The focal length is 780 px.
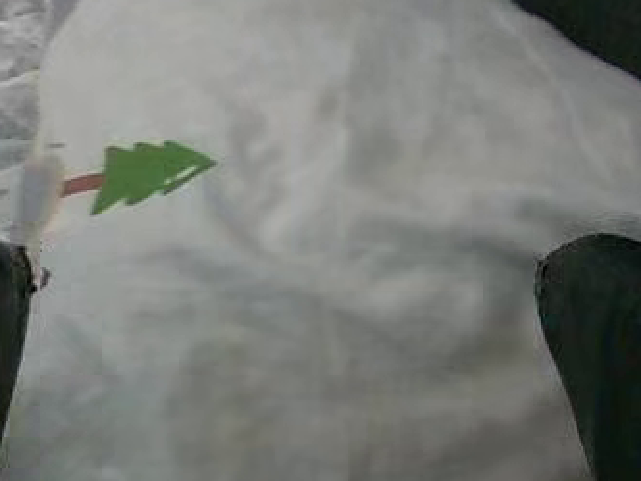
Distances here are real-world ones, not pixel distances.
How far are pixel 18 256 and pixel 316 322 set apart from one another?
17.3cm

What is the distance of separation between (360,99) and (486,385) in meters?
0.116

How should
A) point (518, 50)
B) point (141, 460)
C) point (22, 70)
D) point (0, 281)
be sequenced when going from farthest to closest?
point (22, 70)
point (518, 50)
point (141, 460)
point (0, 281)

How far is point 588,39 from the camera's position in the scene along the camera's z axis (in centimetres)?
47.2

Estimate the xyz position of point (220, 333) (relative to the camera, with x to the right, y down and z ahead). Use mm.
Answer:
(-34, 31, 261)

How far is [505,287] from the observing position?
10.56 inches

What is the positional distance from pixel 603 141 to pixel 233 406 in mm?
168

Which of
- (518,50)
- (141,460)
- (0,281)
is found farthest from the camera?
(518,50)

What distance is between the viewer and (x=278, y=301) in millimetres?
263

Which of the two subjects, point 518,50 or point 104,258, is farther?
point 518,50

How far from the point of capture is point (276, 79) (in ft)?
1.041

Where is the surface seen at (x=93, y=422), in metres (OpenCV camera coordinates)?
(-0.077, 0.062, 0.260)

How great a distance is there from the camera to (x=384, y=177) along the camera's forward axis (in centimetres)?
28.2

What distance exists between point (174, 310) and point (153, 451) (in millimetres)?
47

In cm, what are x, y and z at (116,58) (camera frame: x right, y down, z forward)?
(-9.6, -8.5, 35.9)

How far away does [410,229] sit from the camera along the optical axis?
0.271m

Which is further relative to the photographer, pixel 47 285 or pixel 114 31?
pixel 114 31

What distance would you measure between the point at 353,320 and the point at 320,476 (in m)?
0.052

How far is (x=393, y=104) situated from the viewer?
1.004 ft

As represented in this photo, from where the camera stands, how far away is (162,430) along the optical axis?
0.845 feet

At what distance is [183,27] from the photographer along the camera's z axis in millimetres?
357

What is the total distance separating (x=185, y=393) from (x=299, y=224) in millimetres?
69

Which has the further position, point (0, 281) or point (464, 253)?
point (464, 253)
